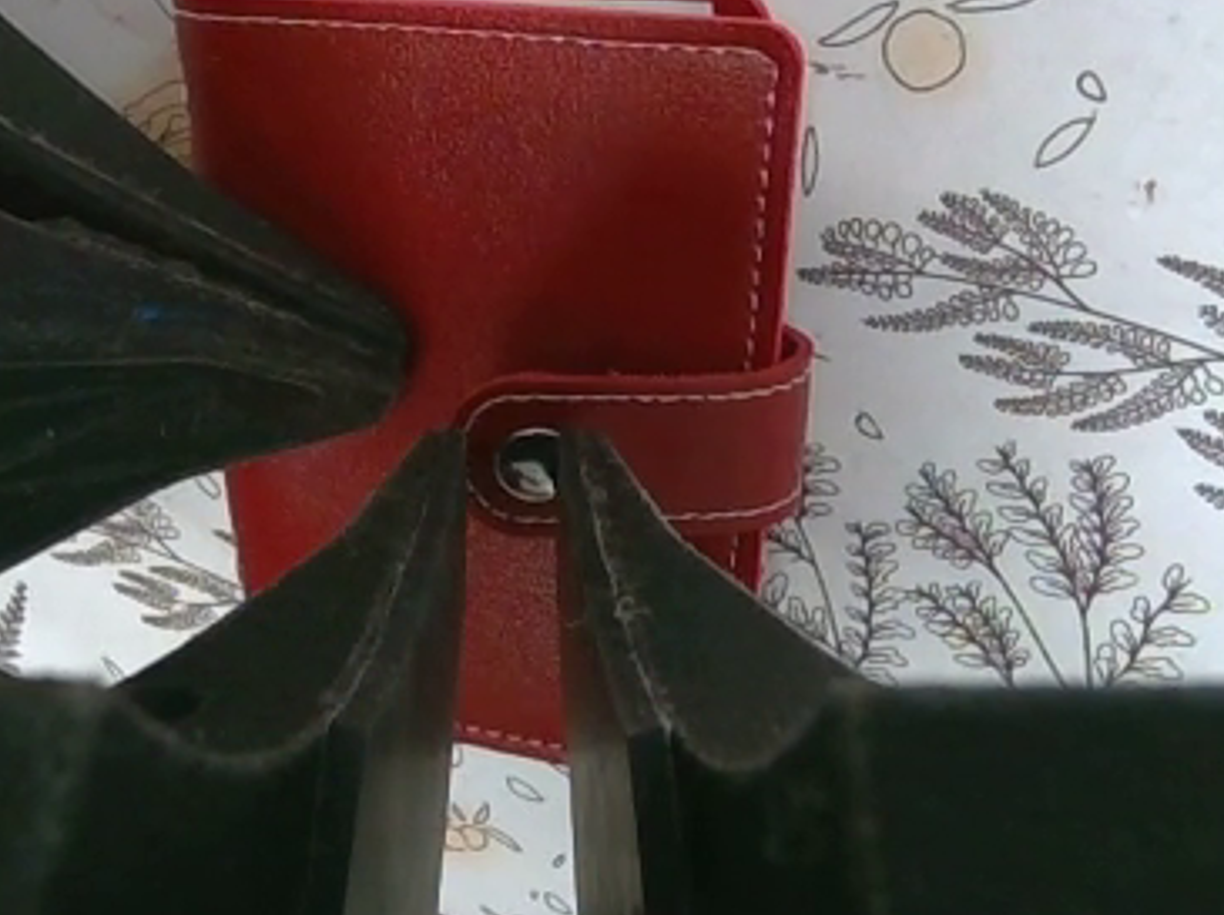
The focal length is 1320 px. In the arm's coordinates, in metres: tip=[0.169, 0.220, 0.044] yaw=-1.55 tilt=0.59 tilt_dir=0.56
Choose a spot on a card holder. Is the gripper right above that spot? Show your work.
Card holder: at (544, 159)
Spot straight below the gripper: (524, 441)
Gap right in the picture ≈ 0.000 m
Gap up in the picture ≈ 0.032 m
Picture right, in the arm's axes = (cos(yaw), sin(yaw)) = (cos(-1.55), sin(-1.55)) = (0.021, -1.000)
Picture up, in the arm's axes = (-sin(yaw), cos(yaw)) = (1.000, 0.021)
Move = gap right · picture right + gap up · picture up = 0.000 · (0.021, -1.000) + 0.032 · (1.000, 0.021) = (0.032, 0.001) m
Goal = tip + move = (0.169, 0.220) + (0.032, 0.001) = (0.201, 0.221) m
Distance to move = √(0.032² + 0.001²) = 0.032 m
Lined up (within 0.02 m)? 0.032 ≥ 0.02, so no
